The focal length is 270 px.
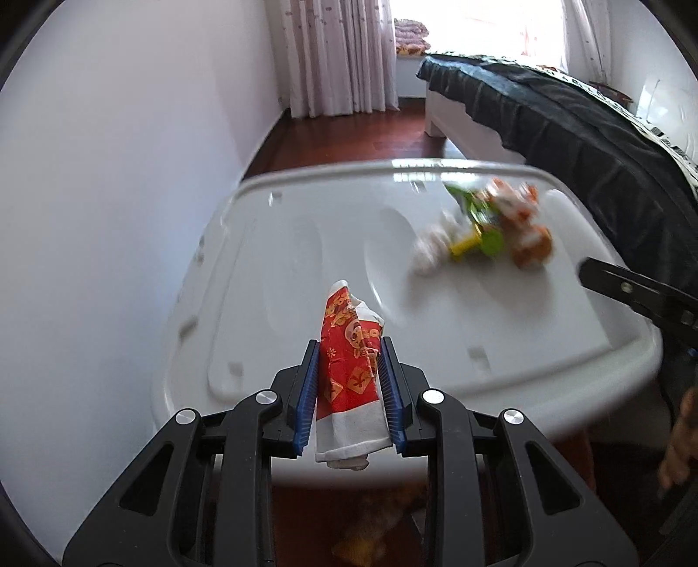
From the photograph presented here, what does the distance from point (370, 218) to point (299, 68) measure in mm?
1833

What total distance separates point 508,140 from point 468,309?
0.590 m

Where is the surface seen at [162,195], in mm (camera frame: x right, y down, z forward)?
(-481, -226, 536)

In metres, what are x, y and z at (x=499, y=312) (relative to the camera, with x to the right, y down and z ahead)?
(0.152, 0.029, 0.245)

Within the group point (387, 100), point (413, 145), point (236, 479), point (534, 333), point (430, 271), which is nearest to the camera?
point (236, 479)

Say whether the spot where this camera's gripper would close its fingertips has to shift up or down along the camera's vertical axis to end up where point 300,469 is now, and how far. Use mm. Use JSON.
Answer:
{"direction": "down", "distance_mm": 108}

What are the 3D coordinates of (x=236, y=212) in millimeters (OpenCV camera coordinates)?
(-182, -114, 390)

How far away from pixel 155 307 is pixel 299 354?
49.4 centimetres

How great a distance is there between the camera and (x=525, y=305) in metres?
0.245

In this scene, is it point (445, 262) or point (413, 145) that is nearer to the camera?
point (445, 262)

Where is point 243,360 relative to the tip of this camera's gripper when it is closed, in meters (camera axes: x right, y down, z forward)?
(-0.102, 0.038, 0.104)

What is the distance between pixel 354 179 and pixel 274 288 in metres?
0.235

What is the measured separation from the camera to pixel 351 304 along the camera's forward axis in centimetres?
11.7

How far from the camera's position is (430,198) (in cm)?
36.9

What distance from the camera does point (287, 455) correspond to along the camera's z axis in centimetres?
6.2

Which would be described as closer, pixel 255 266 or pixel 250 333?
pixel 250 333

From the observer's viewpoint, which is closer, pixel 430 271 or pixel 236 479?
pixel 236 479

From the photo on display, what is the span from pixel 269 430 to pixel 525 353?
9.47 inches

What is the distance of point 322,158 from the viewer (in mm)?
1300

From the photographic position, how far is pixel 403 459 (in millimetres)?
166

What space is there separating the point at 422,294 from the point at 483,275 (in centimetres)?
7.8

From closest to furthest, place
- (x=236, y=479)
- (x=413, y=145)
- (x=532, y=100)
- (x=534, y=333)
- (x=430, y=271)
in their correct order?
1. (x=236, y=479)
2. (x=534, y=333)
3. (x=430, y=271)
4. (x=532, y=100)
5. (x=413, y=145)

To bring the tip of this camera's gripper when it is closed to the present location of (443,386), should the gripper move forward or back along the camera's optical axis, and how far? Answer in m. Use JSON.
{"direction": "forward", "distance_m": 0.074}

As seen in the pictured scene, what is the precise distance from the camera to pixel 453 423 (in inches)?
2.49

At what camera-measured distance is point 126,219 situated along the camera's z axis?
411 mm

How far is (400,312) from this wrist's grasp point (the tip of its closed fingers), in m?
0.135

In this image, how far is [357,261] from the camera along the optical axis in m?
0.303
